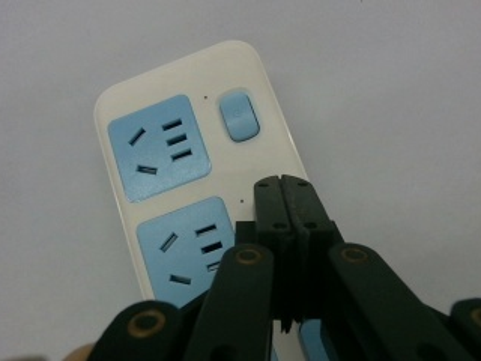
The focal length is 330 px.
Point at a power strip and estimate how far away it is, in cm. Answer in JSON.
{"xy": [194, 139], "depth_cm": 12.1}
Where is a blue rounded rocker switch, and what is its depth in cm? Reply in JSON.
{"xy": [236, 112], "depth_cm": 12.0}
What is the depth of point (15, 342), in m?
0.148
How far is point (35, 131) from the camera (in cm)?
16.4
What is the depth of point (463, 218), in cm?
13.7
